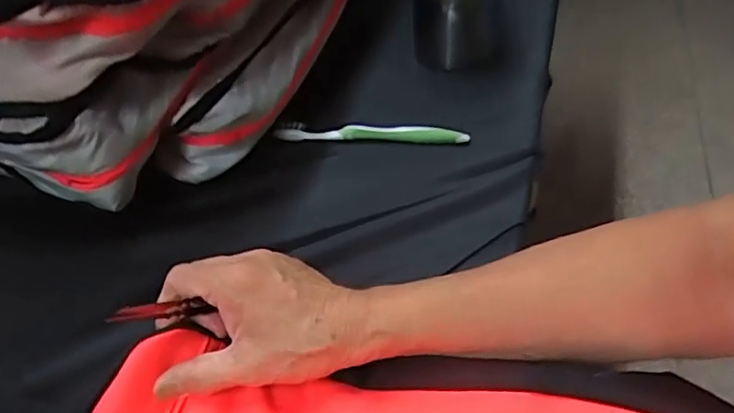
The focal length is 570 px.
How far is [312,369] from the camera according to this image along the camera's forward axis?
0.33 metres

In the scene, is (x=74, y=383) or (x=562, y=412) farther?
(x=74, y=383)

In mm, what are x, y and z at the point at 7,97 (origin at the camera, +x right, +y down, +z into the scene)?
(-255, -77, 416)

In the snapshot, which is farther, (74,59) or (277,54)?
(277,54)

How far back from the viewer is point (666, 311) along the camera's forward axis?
0.31 metres

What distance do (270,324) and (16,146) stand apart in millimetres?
223

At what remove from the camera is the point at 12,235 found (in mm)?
496

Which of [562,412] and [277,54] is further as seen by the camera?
[277,54]

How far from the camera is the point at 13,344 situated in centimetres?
40.3

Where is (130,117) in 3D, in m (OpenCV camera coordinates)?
(-0.179, -0.067, 0.440)

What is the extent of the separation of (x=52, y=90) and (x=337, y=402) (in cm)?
28.0

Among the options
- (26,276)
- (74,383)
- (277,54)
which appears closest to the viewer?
(74,383)

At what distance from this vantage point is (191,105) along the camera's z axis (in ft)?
1.49

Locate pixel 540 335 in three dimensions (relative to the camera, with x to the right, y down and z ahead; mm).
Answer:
(99, 74, 326)

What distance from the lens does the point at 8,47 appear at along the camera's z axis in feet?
1.38

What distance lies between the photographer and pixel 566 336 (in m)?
0.32

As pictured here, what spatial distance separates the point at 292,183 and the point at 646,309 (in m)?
0.32

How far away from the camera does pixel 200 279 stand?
0.33m

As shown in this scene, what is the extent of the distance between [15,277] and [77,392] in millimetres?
145

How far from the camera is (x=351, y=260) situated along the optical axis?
44.0 centimetres

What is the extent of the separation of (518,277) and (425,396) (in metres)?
0.09

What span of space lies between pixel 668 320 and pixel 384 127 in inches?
12.19

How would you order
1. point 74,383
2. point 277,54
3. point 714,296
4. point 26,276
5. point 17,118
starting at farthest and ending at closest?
point 277,54 → point 26,276 → point 17,118 → point 74,383 → point 714,296
